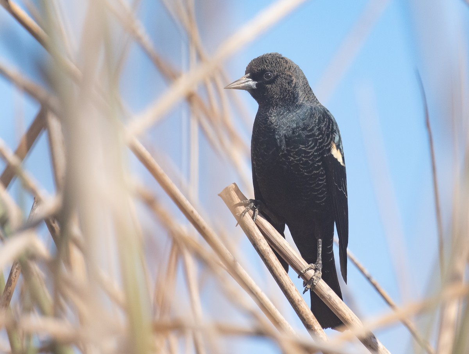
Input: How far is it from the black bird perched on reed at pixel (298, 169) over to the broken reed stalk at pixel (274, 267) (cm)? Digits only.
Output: 13.5
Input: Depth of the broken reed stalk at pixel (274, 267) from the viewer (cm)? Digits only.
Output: 42.0
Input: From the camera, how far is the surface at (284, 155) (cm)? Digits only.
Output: 53.2
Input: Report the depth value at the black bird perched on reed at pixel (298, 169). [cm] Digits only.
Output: 53.7
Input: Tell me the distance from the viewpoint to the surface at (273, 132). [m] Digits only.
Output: 0.536
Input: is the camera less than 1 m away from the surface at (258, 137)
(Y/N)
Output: Y.
